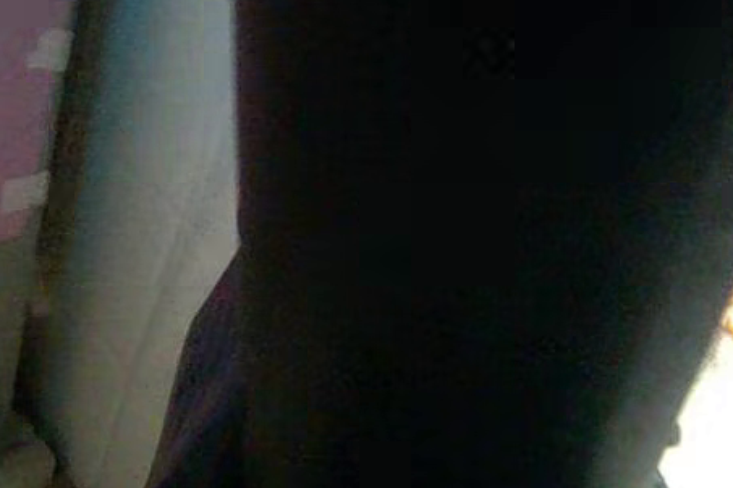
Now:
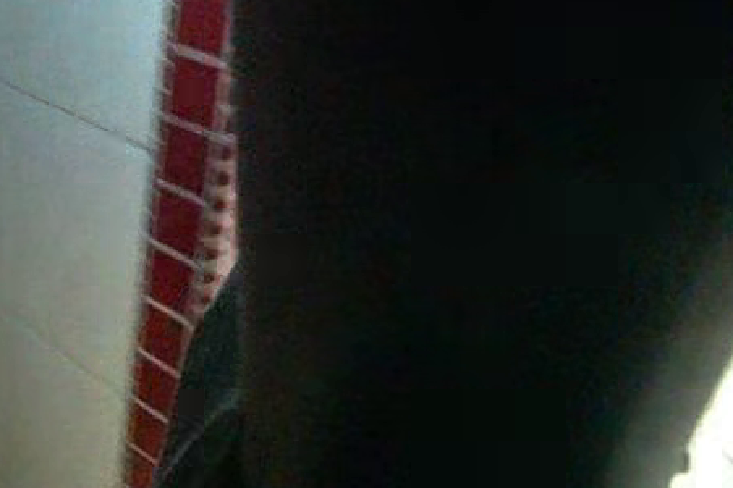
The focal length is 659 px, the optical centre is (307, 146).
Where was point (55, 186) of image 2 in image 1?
hidden
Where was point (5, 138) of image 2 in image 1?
hidden
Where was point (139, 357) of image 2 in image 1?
hidden
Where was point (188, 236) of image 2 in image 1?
hidden
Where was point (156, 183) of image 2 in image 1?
hidden
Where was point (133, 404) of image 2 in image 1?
hidden
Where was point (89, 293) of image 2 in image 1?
hidden
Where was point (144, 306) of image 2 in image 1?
hidden
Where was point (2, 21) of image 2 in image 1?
out of view
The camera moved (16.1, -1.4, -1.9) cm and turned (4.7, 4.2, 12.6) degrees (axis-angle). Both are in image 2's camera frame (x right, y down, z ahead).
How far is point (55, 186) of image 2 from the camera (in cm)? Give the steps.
In image 1: hidden, so can't triangulate
Estimated depth ≈ 51.1 cm
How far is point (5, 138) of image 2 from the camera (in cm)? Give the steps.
In image 1: hidden, so can't triangulate
Estimated depth ≈ 53.8 cm
